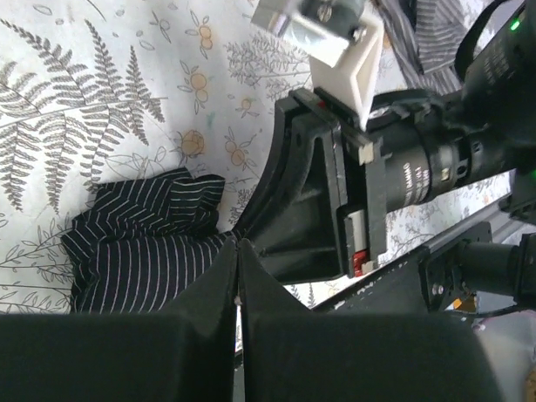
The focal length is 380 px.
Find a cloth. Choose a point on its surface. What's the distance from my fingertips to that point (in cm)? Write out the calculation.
Where the fingertips would meet: at (239, 244), depth ≈ 14.9 cm
Cloth: at (141, 242), depth ≈ 21.6 cm
Forward = object depth - fingertip depth = 21.6 - 14.9 = 6.7 cm
Right of the fingertips ≈ -5.7 cm
Down from the fingertips ≈ 0.8 cm
Straight-line distance = √(forward² + right² + down²) = √(6.7² + (-5.7)² + 0.8²) = 8.8 cm
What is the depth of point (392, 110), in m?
0.210
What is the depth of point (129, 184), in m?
0.225
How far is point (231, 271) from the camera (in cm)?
10.6
